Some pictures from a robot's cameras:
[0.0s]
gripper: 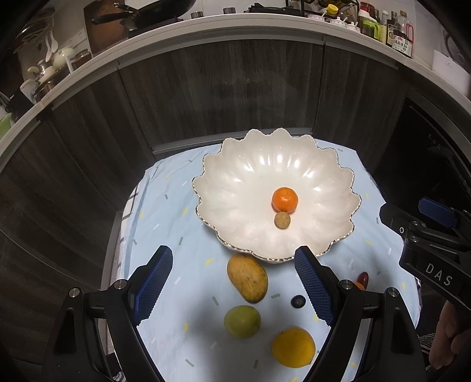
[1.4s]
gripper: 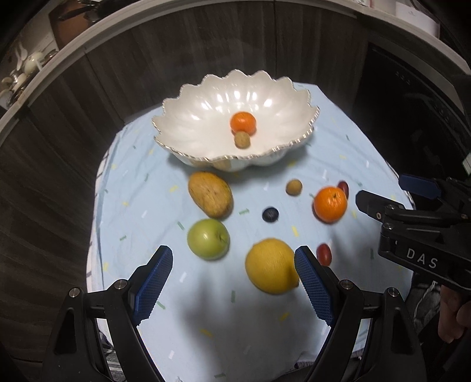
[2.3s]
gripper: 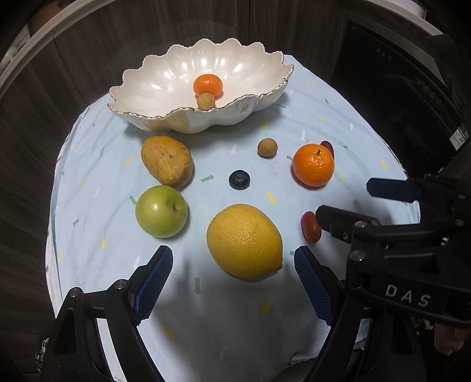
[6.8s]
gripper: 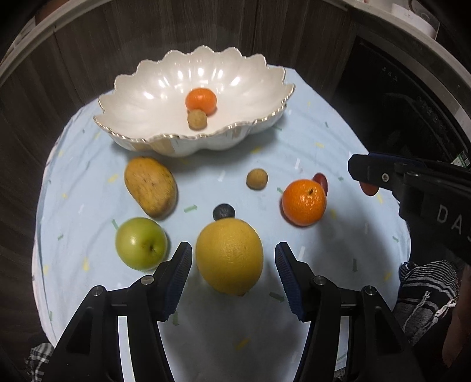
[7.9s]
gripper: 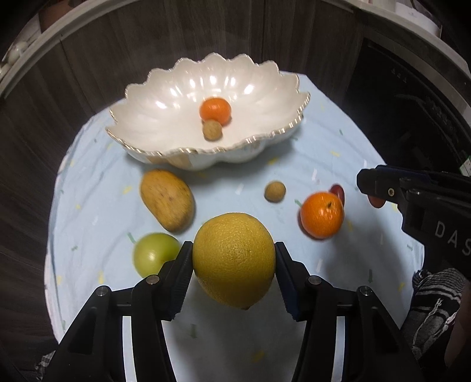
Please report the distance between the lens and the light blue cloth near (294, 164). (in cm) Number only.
21.5

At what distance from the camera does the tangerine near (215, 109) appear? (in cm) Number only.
22.2

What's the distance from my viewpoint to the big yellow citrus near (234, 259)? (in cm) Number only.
8.7

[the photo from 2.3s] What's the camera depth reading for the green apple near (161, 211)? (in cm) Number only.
13.7

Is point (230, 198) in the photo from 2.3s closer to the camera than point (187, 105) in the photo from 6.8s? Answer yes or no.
Yes

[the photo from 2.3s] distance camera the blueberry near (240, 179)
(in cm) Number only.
18.2

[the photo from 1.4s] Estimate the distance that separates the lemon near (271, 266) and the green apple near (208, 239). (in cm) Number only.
7.1

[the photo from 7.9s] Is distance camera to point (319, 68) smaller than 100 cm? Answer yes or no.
Yes

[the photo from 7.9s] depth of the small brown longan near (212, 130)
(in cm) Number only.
21.7

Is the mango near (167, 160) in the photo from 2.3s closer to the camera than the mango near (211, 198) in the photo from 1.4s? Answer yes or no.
Yes

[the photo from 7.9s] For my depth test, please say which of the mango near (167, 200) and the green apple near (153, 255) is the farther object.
mango

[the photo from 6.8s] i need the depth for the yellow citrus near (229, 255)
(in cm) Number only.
10.2

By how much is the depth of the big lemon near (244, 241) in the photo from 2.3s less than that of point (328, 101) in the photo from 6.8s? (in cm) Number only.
53.6

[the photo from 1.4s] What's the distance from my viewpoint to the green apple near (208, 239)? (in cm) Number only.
18.6

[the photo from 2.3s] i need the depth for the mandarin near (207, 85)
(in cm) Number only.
22.5

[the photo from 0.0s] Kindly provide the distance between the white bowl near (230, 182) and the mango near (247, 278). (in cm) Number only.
18.7

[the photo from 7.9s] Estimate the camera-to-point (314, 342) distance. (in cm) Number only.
4.0

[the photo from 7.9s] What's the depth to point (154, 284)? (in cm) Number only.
6.9

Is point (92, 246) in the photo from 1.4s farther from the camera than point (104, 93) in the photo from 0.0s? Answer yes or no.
No

